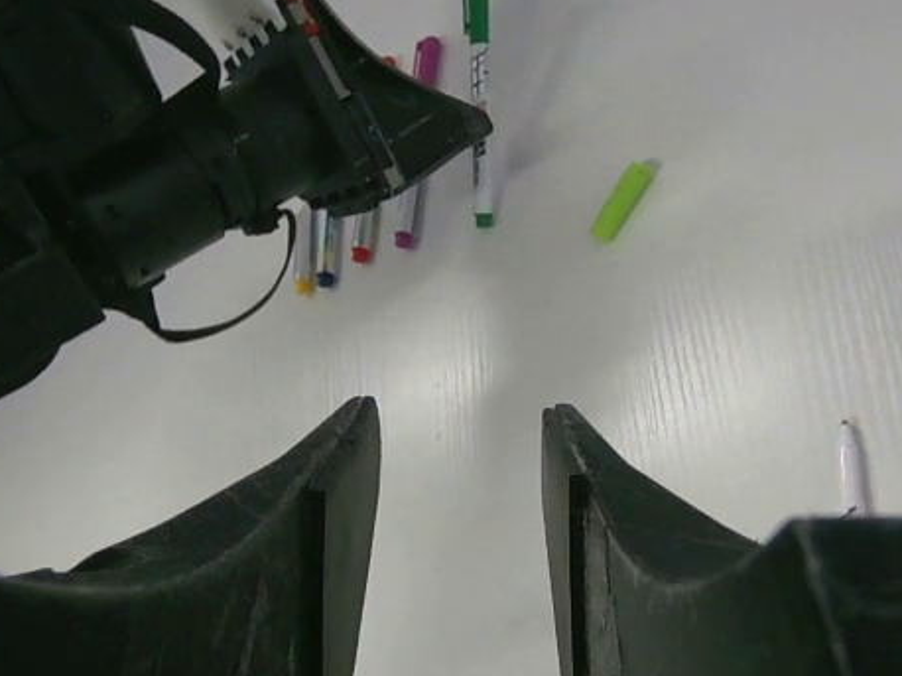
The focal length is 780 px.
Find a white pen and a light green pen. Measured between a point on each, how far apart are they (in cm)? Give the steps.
White pen: at (855, 493), depth ≈ 29.3 cm
Light green pen: at (637, 178), depth ≈ 37.7 cm
Gap across the image ≈ 15.1 cm
Depth gap = 37.7 - 29.3 = 8.4 cm
Total distance = sqrt(gap across the image^2 + depth gap^2) = sqrt(15.1^2 + 8.4^2) = 17.3 cm
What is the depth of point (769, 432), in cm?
31.8
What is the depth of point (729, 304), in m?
0.342
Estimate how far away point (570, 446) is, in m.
0.124
